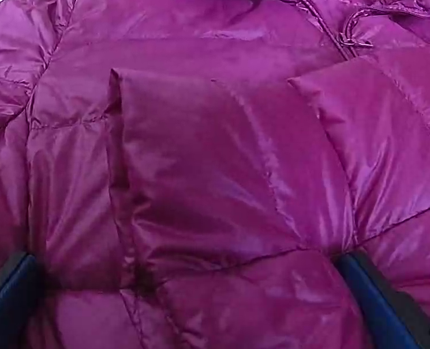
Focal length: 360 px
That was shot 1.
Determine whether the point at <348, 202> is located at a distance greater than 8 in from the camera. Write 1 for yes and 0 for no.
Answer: 0
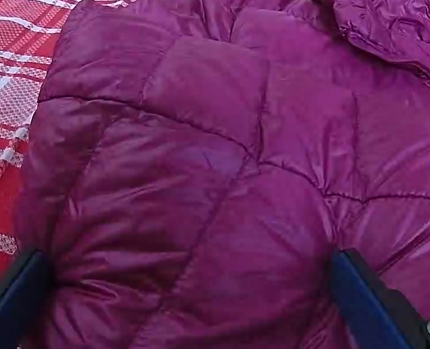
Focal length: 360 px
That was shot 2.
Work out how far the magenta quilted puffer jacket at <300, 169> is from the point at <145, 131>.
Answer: around 2 in
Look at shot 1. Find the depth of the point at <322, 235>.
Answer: around 4 in
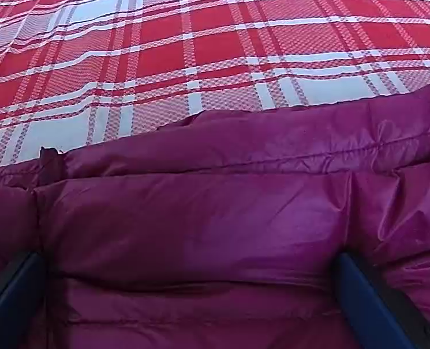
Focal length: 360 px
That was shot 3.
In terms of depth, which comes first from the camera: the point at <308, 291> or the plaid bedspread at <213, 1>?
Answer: the point at <308, 291>
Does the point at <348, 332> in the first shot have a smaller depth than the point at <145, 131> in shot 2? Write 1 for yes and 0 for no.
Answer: 1
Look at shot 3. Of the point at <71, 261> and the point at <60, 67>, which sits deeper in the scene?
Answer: the point at <60, 67>
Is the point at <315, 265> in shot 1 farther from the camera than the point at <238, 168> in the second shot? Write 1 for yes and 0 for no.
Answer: 0
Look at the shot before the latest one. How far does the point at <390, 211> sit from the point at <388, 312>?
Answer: around 2 in
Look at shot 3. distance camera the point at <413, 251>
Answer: around 4 in
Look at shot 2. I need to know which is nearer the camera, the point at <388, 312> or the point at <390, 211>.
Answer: the point at <388, 312>
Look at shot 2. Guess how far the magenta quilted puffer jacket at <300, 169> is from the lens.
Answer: around 5 in
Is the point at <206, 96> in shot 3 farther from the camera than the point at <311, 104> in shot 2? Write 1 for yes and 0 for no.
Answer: 1
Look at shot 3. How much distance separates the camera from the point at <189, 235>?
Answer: around 4 in
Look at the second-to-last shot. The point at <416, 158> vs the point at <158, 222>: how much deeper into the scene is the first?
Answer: around 1 in
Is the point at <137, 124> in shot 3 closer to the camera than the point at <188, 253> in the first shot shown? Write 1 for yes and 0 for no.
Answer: 0
